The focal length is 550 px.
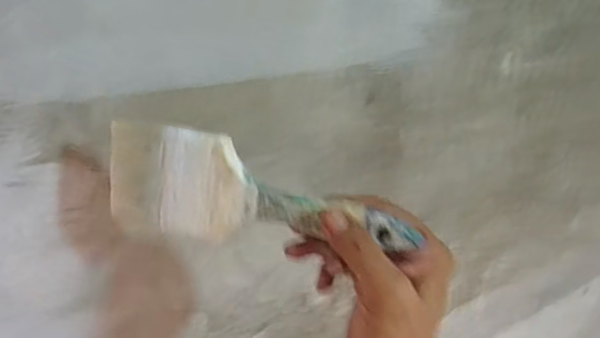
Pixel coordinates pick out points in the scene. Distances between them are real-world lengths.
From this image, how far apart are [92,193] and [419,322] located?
0.261 meters

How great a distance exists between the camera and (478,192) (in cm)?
76.1

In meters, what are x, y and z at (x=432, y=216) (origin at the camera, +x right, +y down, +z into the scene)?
(0.172, 0.062, 0.719)

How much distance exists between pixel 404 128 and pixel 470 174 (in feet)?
0.549

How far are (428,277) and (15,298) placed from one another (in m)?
0.311

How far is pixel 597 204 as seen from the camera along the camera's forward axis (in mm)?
978

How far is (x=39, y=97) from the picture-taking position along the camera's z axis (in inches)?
14.50

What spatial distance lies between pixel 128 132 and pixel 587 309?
1.233 metres

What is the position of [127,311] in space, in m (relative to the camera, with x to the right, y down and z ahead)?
(-0.154, 0.127, 0.492)

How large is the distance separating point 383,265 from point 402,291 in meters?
0.018

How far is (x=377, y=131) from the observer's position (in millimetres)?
591

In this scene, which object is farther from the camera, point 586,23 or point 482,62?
point 586,23

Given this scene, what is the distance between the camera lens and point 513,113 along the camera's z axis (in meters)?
0.722

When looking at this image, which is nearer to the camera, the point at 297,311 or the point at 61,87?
the point at 61,87

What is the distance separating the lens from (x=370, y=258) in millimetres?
319

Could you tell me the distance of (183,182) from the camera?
356mm

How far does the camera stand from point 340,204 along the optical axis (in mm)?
341

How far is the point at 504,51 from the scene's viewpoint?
659 millimetres

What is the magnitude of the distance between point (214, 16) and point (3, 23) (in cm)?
14.7

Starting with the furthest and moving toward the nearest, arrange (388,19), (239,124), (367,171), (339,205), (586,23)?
(586,23) → (367,171) → (388,19) → (239,124) → (339,205)

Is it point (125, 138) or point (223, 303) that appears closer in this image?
point (125, 138)

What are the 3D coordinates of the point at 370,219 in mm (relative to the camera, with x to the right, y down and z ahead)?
(42, 31, 334)

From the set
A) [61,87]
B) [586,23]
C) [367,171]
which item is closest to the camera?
[61,87]
